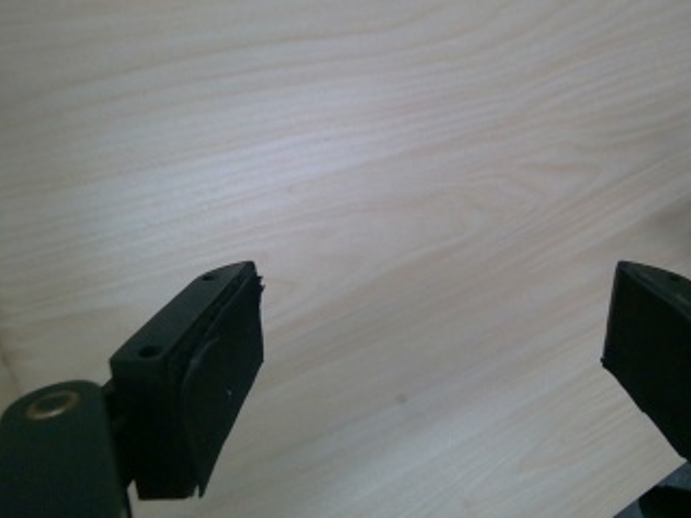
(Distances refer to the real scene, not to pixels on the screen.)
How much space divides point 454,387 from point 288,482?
11.2cm

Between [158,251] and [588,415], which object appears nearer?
[158,251]

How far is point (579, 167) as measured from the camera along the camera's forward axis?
1.063 feet

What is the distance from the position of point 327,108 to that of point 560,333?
0.705 feet

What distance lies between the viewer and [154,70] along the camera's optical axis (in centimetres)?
24.7

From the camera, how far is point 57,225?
233 millimetres

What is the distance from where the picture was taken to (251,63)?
261 mm

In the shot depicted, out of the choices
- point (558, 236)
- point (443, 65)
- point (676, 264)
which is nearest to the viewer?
point (443, 65)

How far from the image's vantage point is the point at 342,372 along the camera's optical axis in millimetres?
268

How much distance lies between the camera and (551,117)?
12.53 inches

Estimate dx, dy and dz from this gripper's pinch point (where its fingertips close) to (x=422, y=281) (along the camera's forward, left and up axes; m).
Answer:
(0.173, -0.028, -0.006)

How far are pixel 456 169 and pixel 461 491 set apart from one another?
0.203 meters

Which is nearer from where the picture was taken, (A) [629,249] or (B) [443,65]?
(B) [443,65]

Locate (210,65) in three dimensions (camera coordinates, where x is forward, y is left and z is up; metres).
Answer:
(0.255, 0.071, 0.103)

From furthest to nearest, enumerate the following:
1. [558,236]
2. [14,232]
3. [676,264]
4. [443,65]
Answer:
[676,264]
[558,236]
[443,65]
[14,232]

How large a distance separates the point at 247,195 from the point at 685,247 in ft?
1.114

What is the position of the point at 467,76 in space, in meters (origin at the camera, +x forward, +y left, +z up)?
(0.300, -0.080, 0.119)

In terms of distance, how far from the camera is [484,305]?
0.974 ft

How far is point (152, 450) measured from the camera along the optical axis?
7.0 cm

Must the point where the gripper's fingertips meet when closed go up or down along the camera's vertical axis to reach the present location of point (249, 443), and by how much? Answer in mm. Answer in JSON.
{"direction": "down", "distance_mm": 90}

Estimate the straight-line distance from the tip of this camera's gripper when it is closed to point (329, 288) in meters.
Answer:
0.159

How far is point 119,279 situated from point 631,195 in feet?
1.138

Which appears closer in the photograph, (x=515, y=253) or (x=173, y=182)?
(x=173, y=182)

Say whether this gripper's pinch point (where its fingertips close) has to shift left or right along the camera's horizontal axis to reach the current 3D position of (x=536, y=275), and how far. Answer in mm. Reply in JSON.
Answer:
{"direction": "right", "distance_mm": 111}

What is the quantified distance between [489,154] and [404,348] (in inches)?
5.44

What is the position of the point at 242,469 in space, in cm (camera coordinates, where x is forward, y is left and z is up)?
(25.1, 5.3, -11.1)

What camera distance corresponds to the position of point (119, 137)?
0.793ft
